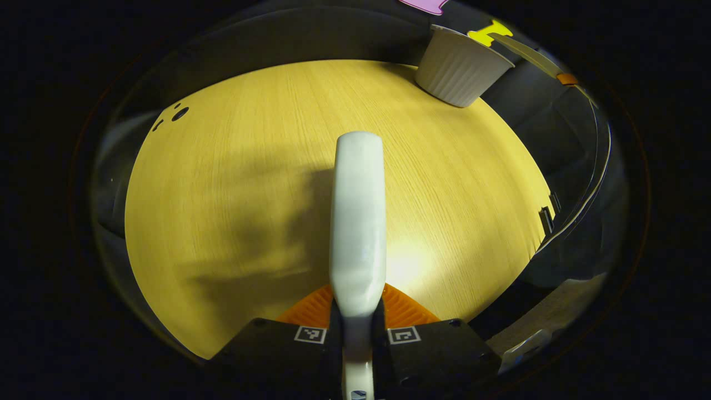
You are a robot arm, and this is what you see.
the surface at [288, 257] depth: 6 in
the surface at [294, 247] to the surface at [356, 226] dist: 4 in
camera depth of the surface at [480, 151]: 10 in
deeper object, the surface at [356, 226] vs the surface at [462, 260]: the surface at [462, 260]
